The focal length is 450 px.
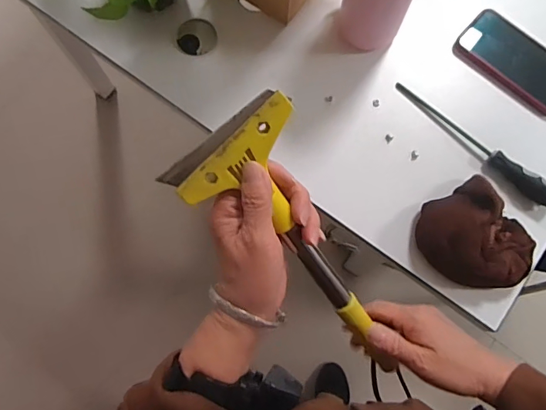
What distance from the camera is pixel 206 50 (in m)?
0.60

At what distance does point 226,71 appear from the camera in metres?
0.60

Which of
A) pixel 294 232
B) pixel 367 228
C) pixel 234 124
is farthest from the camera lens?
pixel 367 228

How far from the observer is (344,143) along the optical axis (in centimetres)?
57.5

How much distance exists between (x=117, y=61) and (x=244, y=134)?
0.38 meters

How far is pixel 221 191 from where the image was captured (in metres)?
0.32

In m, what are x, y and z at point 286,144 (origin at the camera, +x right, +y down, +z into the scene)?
(0.017, -0.076, 0.563)

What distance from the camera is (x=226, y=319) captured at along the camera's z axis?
0.32 meters

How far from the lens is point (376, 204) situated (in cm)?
55.8

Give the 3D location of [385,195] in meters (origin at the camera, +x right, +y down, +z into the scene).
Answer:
(0.141, -0.011, 0.559)

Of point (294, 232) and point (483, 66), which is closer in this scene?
point (294, 232)

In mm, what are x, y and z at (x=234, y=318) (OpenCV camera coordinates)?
(-28, 81, 321)

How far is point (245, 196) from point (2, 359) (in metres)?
1.45

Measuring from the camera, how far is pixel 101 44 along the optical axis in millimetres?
596

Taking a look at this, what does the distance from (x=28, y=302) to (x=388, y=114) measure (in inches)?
60.01

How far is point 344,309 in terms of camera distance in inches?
15.44

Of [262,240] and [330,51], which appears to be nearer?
[262,240]

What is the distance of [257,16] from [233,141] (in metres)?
0.38

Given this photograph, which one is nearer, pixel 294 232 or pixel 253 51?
pixel 294 232

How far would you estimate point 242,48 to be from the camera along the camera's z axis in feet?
1.99

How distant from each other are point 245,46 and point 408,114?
23.5 cm

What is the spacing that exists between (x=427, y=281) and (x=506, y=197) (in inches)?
5.86

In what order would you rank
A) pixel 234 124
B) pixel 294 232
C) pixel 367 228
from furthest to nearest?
1. pixel 367 228
2. pixel 294 232
3. pixel 234 124
